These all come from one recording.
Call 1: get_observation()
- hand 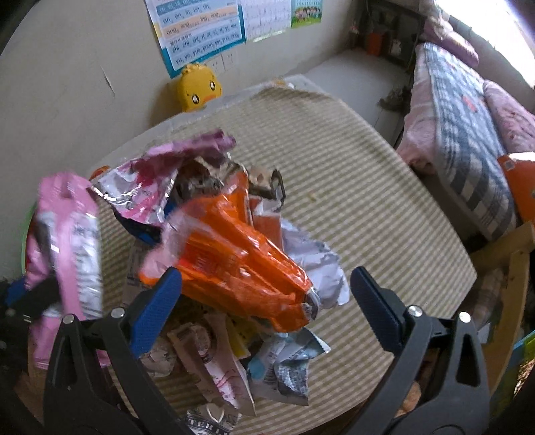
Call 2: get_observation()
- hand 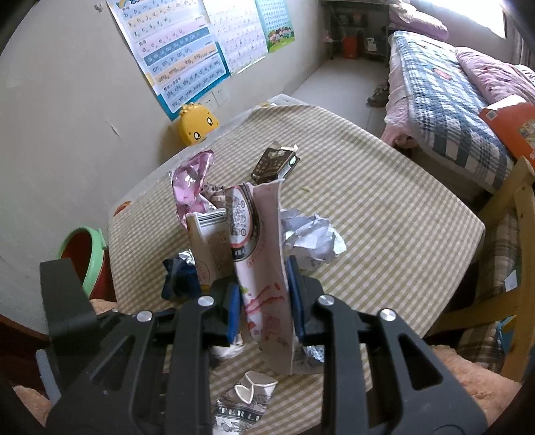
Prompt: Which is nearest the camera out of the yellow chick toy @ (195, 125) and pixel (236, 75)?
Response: yellow chick toy @ (195, 125)

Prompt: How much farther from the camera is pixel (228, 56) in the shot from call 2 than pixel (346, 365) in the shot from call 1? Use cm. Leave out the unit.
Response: 59.8

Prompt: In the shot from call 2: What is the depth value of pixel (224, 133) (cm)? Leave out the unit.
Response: 42.1

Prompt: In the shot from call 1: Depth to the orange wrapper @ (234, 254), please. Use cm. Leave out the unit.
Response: 12.2

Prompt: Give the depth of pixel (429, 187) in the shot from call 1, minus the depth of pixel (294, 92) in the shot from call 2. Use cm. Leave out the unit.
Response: -106.6

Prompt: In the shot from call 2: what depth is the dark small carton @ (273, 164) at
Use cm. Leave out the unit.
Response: 29.6

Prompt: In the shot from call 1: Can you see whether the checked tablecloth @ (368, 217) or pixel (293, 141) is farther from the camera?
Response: pixel (293, 141)

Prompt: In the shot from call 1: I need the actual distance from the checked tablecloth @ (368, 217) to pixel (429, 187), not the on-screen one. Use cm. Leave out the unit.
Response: 17.3

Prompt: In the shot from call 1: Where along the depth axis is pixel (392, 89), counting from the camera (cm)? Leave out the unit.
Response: 104.6

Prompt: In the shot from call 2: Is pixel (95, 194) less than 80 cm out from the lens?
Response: yep

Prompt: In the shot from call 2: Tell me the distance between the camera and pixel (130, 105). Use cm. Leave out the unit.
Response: 50.7

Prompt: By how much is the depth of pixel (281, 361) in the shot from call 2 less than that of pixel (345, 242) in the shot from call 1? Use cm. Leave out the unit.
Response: 12.6

